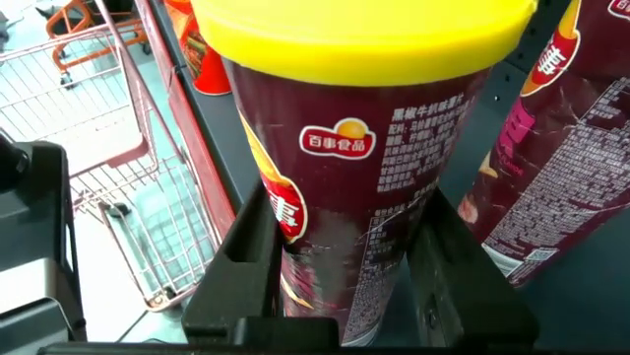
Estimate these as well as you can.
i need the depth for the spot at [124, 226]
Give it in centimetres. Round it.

about 133 cm

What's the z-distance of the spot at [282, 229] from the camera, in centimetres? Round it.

about 9 cm

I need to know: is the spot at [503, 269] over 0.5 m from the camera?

no

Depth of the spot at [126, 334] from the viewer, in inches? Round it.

about 43 in

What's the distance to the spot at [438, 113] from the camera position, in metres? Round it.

about 0.06 m

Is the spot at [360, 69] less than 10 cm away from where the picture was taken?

yes

